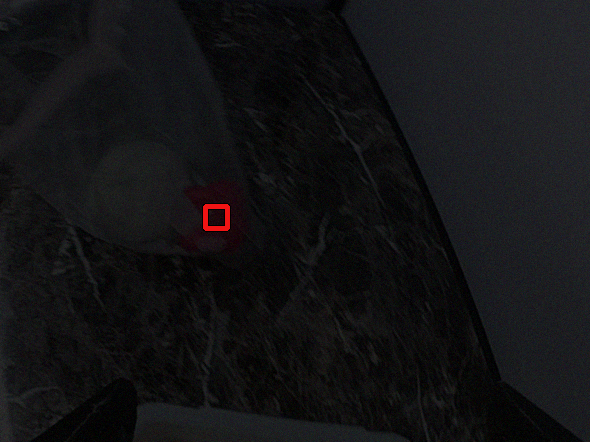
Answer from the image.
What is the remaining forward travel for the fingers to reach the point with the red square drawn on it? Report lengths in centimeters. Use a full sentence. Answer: To be level with the point with the red square drawn on it, the gripper must still advance 25.3 cm.
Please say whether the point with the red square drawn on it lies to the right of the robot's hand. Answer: no
